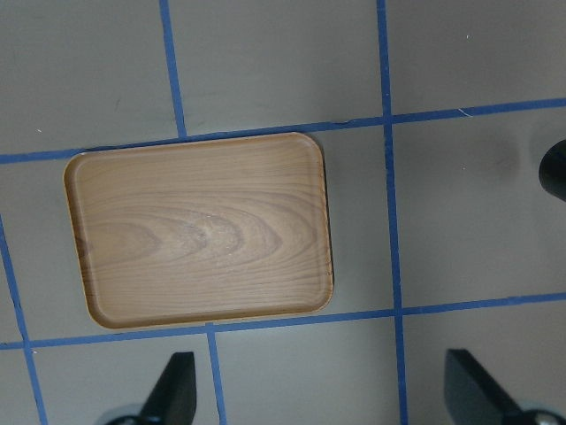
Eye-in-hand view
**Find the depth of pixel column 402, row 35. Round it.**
0.47 m

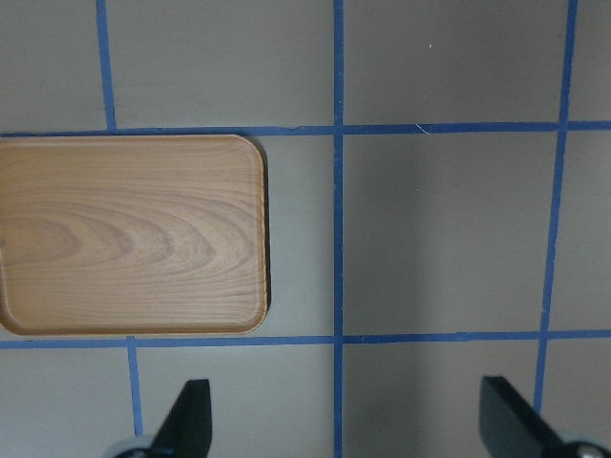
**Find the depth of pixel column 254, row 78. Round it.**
0.46 m

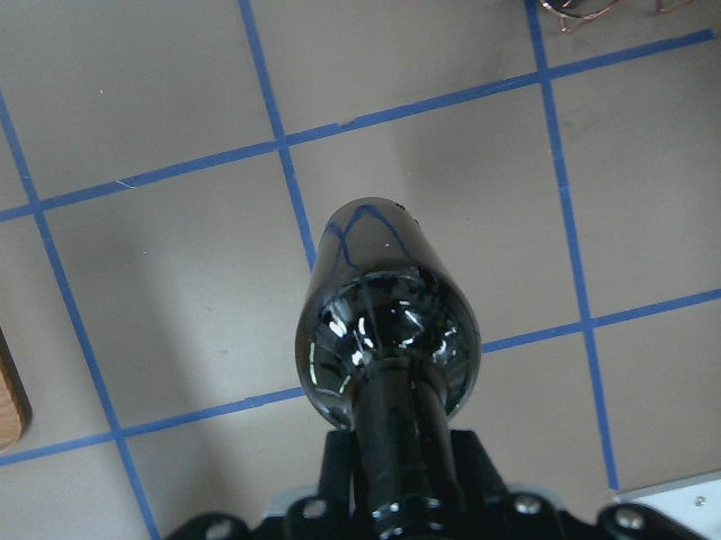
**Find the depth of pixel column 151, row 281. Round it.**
0.50 m

